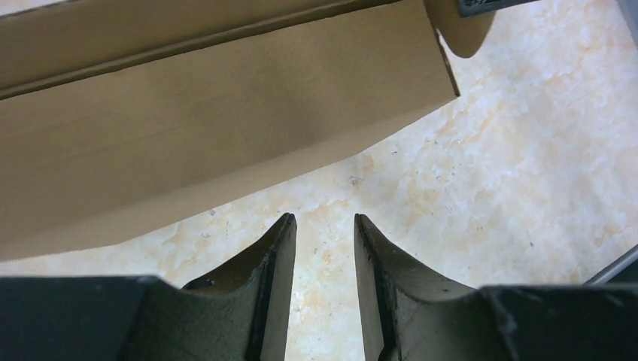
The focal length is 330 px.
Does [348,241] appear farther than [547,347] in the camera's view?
Yes

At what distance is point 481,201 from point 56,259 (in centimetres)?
45.6

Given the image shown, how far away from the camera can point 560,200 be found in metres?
0.416

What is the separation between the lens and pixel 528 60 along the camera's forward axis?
0.412m

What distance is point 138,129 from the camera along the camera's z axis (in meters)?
0.149

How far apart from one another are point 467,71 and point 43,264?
1.625 ft

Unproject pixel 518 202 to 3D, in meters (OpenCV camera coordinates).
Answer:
(0.243, 0.028, 0.404)

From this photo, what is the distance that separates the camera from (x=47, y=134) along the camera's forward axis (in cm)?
14.2

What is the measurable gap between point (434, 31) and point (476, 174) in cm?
26.2

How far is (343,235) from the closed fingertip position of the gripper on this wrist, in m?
0.215

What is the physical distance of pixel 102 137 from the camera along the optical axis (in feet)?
0.479

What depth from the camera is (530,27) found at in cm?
41.4

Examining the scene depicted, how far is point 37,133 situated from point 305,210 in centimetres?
24.1

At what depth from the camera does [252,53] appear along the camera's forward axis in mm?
156

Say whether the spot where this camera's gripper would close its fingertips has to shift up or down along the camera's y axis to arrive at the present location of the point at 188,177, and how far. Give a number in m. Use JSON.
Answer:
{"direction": "up", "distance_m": 0.021}

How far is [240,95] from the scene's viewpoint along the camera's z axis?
0.514 feet

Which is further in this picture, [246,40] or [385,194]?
[385,194]

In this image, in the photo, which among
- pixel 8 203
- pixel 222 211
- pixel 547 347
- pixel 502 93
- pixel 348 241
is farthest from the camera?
pixel 502 93

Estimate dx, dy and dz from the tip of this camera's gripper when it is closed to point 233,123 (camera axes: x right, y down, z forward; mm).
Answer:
(-44, -47, 8)

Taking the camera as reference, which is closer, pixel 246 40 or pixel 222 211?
pixel 246 40

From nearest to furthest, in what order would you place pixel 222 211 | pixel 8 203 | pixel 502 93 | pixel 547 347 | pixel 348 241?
pixel 547 347 < pixel 8 203 < pixel 222 211 < pixel 348 241 < pixel 502 93

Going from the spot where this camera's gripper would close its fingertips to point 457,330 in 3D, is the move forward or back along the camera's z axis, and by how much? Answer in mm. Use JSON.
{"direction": "back", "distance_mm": 107}

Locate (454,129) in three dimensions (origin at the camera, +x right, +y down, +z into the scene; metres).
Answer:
(0.156, -0.061, 0.389)

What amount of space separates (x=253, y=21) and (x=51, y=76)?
92 mm

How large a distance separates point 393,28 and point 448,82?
0.138ft

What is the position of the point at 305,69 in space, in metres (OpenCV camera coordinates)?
(-0.010, -0.055, 0.162)

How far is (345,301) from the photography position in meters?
0.358
